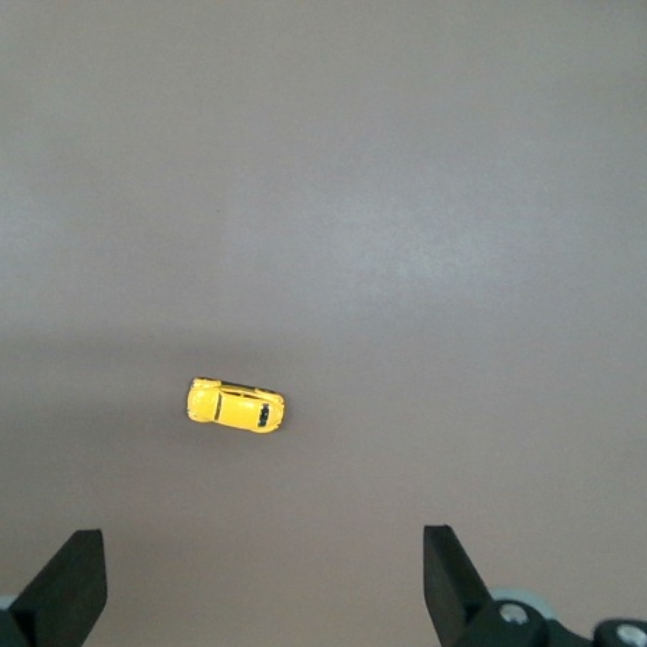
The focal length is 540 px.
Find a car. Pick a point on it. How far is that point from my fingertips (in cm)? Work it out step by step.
Where the fingertips would meet: at (265, 535), depth ≈ 16.4 cm
Car: at (235, 406), depth ≈ 57.7 cm
Forward = object depth − fingertip depth = 57.7 − 16.4 = 41.3 cm
Right of the fingertips ≈ -5.9 cm
Down from the fingertips ≈ 1.3 cm
Straight-line distance = √(forward² + right² + down²) = √(41.3² + (-5.9)² + 1.3²) = 41.7 cm
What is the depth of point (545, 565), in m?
0.624
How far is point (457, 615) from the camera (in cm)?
11.9
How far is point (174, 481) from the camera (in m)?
0.623
